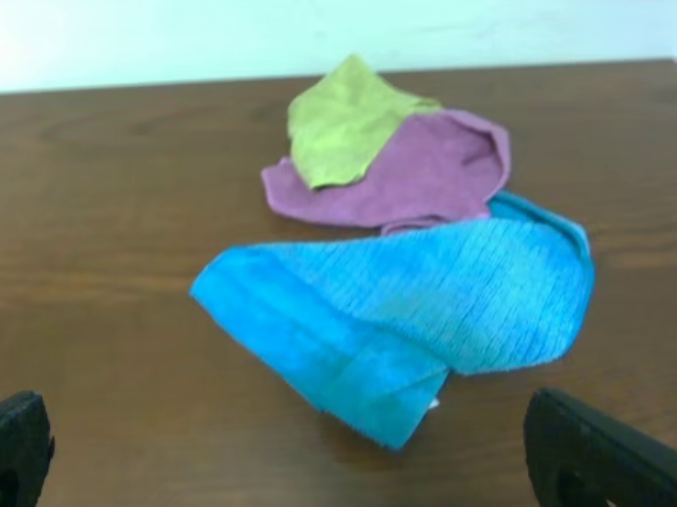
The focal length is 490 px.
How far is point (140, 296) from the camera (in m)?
0.386
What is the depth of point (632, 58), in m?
0.631
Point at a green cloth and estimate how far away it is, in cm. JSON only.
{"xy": [346, 114], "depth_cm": 48.8}
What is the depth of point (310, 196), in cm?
42.5
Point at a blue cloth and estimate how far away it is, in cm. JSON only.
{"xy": [366, 313], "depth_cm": 35.4}
